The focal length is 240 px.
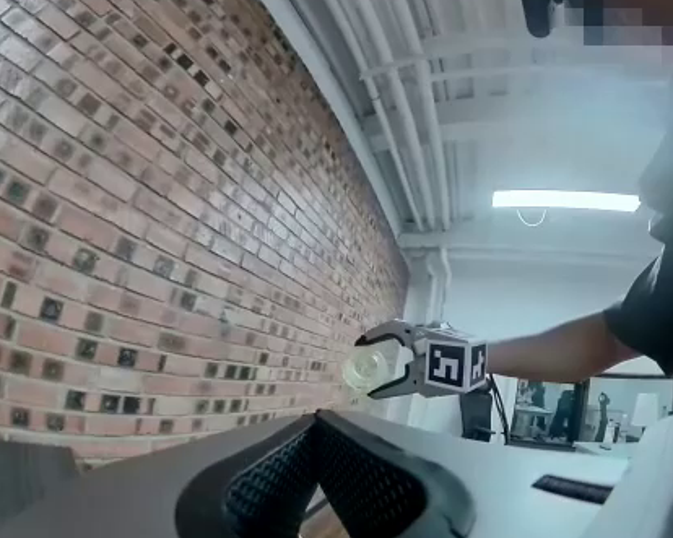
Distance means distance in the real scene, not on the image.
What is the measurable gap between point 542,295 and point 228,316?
10.184 ft

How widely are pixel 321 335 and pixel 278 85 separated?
3.860 ft

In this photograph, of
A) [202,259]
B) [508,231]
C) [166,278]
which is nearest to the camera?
[166,278]

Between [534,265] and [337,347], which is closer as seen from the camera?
[337,347]

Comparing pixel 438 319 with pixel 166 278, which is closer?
pixel 166 278

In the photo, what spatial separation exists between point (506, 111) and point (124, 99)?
1.995 meters

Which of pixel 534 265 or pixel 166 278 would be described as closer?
pixel 166 278

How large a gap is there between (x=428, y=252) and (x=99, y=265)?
104.53 inches

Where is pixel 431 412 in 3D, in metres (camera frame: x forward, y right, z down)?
(2.270, 1.020, 1.492)

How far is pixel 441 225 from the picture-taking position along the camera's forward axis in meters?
2.400

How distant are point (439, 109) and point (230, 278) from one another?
1812mm

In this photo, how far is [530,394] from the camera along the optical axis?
2.104 m

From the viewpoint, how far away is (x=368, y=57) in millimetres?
1090

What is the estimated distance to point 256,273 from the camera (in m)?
0.824

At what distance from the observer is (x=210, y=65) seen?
0.592 meters

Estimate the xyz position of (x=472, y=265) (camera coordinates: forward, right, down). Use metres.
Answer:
(2.760, 1.625, -0.051)

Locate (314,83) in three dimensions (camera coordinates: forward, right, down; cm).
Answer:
(110.4, -10.1, -95.9)

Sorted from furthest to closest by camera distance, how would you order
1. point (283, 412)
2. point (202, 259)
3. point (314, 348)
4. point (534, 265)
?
1. point (534, 265)
2. point (314, 348)
3. point (283, 412)
4. point (202, 259)

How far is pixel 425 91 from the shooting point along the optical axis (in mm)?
1184

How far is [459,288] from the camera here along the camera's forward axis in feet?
8.899

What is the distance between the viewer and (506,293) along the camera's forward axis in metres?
2.491

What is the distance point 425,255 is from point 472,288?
0.696 metres

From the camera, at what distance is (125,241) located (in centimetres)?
44.7
